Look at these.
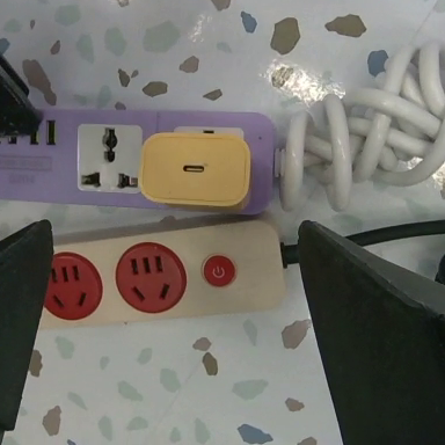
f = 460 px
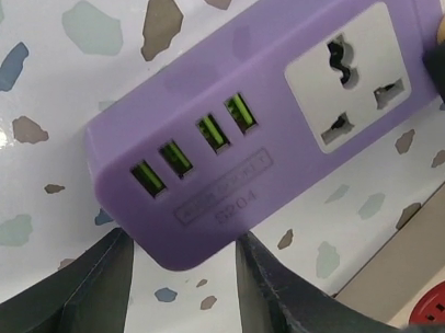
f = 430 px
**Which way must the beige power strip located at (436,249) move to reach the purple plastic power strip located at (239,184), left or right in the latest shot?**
Left.

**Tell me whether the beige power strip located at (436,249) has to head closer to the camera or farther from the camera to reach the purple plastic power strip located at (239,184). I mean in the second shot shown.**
Closer.

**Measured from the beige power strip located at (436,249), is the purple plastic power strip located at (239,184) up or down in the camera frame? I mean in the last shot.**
Up.

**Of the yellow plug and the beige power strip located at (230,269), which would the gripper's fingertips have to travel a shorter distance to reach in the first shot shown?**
The yellow plug.

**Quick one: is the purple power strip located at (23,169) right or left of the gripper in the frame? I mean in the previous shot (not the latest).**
Left.

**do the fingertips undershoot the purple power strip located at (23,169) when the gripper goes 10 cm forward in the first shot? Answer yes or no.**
No.

